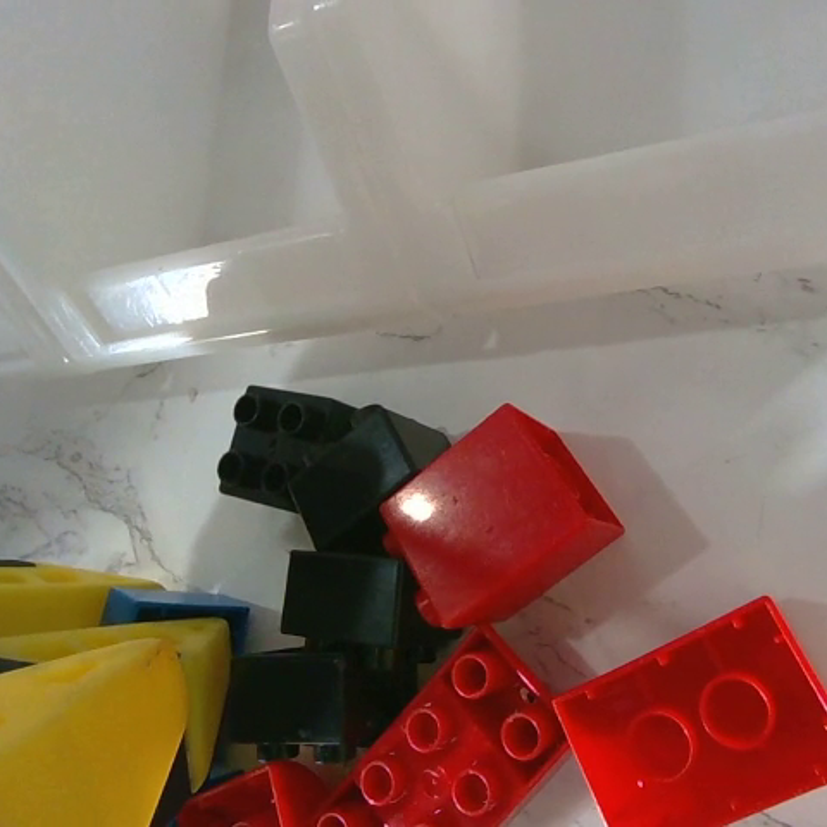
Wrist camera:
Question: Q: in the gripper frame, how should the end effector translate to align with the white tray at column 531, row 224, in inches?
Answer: right by 0.1 inches / up by 1.9 inches

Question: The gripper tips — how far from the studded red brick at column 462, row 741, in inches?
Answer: 2.4 inches

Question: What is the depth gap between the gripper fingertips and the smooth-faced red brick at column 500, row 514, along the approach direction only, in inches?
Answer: 2.0 inches

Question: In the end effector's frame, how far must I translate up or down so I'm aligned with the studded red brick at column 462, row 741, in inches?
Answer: down by 2.0 inches

